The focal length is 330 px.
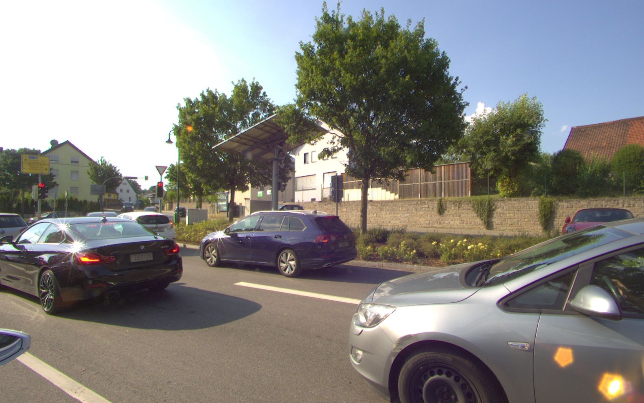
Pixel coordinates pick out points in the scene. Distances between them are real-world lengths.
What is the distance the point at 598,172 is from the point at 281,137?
17213 mm

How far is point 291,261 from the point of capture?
24.4 ft

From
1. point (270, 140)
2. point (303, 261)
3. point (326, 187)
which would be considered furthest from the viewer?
point (326, 187)

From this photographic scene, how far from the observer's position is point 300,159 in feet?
143

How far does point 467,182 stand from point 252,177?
15.8 m

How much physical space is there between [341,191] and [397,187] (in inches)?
657

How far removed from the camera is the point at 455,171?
82.1ft

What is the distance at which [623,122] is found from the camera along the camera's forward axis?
34.1m

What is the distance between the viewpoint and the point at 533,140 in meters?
20.8

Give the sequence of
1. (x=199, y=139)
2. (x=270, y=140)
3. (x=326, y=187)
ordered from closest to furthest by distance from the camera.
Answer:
(x=270, y=140)
(x=199, y=139)
(x=326, y=187)

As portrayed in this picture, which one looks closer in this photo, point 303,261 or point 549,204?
point 303,261

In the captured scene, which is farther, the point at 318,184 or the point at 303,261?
the point at 318,184

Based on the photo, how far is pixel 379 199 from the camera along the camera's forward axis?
101 feet

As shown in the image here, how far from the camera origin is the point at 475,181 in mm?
26592

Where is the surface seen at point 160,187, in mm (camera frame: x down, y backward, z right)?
(-1401, -24449, -12001)

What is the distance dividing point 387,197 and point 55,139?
220ft

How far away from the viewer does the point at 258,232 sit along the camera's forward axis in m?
8.00

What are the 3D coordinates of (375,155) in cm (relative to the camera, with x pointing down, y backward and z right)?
(-157, -1043, 169)

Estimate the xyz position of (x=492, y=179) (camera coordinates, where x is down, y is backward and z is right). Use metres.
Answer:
(-2.09, -25.49, 13.19)

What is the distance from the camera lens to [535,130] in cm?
2112

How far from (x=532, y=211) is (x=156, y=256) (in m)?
20.3

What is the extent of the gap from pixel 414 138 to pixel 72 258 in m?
8.47

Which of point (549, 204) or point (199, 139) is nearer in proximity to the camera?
point (199, 139)
